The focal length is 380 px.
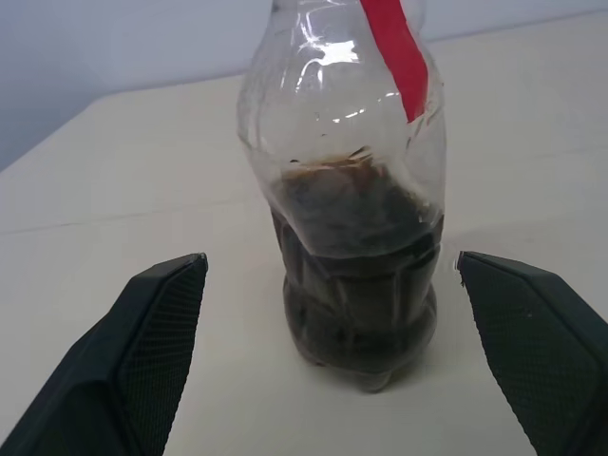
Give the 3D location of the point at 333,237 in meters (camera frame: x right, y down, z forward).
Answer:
(0.009, 0.003, 0.122)

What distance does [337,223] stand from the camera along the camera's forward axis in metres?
0.119

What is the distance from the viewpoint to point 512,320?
77 millimetres

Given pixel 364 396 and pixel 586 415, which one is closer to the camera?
pixel 586 415

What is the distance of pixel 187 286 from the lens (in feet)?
0.283

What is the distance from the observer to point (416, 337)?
0.152 metres

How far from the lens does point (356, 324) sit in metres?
0.144

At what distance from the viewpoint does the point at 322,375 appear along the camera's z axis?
0.563ft

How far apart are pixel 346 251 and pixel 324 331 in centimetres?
4.5

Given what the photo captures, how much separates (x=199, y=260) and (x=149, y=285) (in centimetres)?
2.4

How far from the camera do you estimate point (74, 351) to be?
0.198 ft

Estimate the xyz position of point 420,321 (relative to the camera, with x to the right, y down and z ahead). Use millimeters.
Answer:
(47, 37, 152)

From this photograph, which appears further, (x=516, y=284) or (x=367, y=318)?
(x=367, y=318)

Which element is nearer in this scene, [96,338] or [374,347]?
[96,338]

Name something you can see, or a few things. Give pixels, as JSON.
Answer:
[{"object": "dark drink", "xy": [357, 284]}]

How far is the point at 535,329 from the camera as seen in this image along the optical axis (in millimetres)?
70
